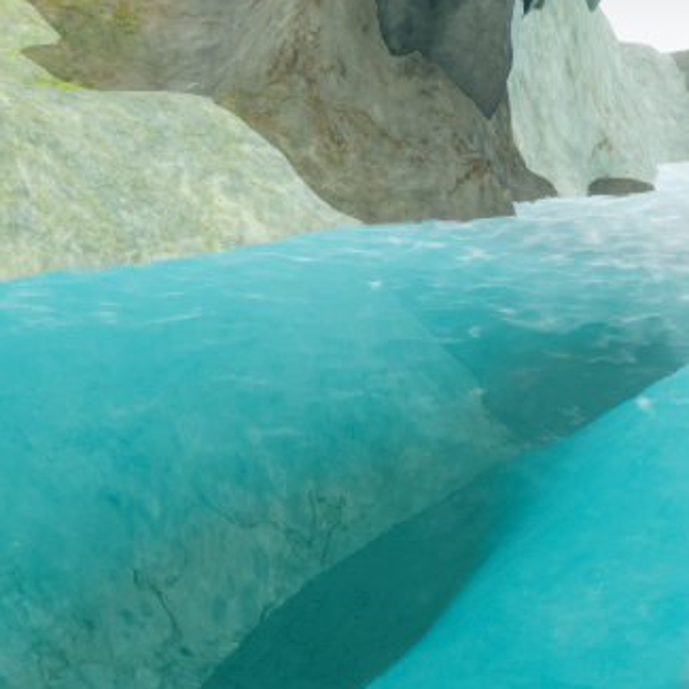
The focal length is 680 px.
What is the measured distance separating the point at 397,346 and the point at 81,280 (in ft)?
25.6

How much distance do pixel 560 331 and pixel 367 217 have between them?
26.5ft

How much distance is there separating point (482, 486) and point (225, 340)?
6.93m

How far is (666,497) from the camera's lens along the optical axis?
8166mm

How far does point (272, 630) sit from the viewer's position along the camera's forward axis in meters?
14.2

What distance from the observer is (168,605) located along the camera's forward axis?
525 inches

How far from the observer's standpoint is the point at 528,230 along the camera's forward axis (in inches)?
992

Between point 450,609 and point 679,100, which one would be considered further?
point 679,100

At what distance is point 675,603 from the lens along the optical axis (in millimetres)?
6212

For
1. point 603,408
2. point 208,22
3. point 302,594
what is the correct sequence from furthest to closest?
1. point 208,22
2. point 603,408
3. point 302,594

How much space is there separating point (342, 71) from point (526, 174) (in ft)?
27.7

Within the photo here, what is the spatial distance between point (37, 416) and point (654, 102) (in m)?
45.6

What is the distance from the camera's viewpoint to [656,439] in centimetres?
997

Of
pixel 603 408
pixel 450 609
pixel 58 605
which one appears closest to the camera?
pixel 450 609

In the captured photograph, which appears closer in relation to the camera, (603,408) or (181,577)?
(181,577)

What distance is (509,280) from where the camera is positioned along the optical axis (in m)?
23.5

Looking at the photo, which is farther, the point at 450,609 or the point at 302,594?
the point at 302,594

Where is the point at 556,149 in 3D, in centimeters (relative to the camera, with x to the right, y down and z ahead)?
(935, -847, 2914)

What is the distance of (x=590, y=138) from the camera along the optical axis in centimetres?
3038

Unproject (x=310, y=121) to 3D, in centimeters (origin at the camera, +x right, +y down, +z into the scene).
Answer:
(-96, -738, 2358)

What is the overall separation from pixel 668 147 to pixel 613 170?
56.6 ft

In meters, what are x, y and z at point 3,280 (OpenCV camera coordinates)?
(-7.03, -1.28, 15.58)

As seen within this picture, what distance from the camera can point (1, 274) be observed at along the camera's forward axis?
15.6 metres
